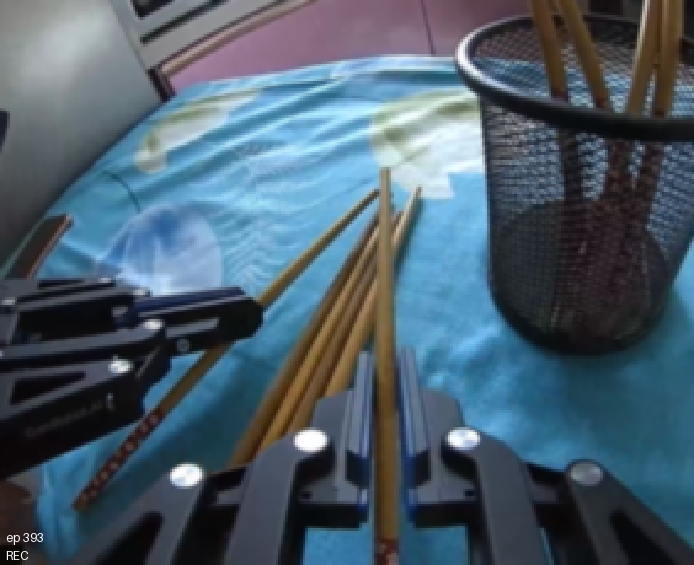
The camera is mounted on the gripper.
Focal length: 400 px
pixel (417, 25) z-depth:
0.94 metres
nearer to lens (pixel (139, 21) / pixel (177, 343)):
pixel (177, 343)
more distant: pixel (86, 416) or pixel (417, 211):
pixel (417, 211)
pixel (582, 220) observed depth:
0.09 metres
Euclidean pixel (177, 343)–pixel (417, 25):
1.12 metres
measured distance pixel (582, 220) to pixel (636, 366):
0.07 metres
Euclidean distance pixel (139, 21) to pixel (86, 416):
0.92 metres
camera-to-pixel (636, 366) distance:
0.12 metres
